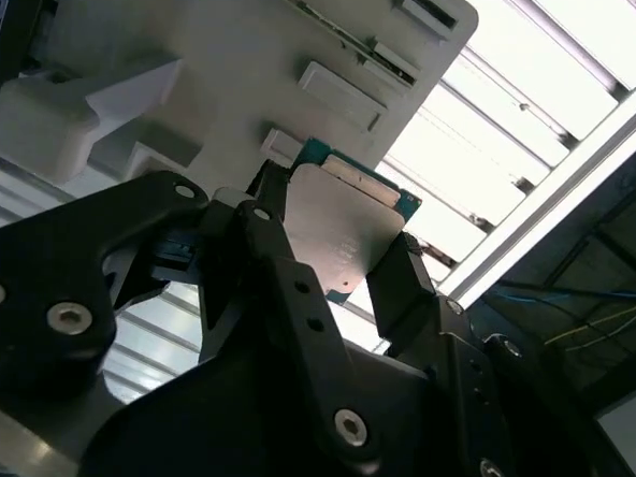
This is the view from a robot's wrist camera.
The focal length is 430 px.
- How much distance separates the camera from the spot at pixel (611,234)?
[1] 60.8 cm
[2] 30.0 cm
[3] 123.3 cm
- [3] 123.3 cm
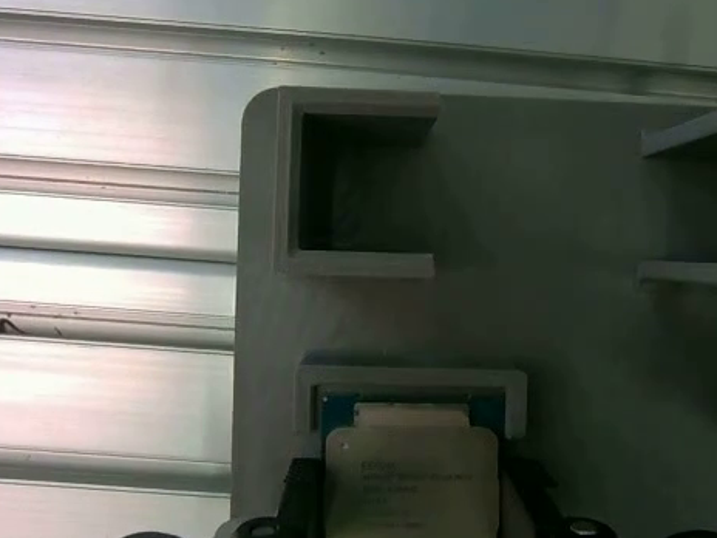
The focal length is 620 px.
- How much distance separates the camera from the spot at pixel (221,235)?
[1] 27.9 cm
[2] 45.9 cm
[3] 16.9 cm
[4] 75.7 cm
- [3] 16.9 cm
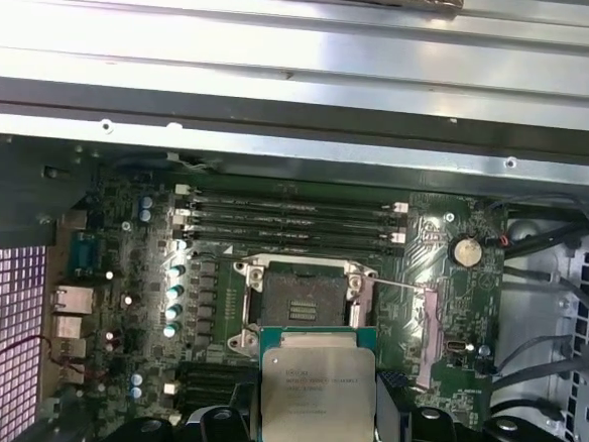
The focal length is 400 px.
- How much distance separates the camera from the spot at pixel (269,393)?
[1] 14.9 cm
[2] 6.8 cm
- [1] 14.9 cm
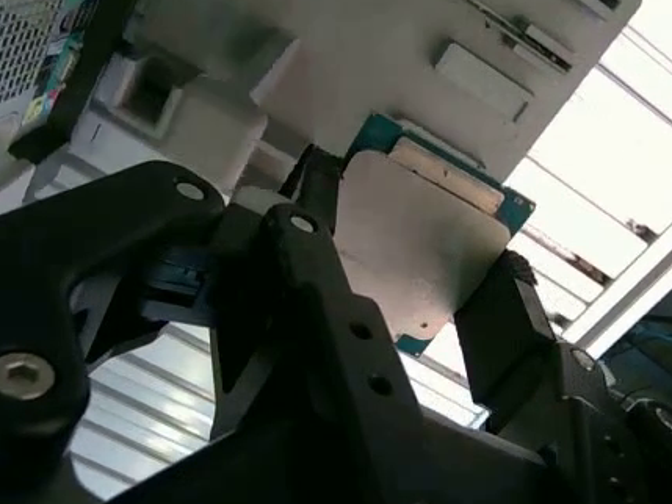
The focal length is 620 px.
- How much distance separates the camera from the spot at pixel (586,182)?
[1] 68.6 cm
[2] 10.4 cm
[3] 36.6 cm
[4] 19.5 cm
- [3] 36.6 cm
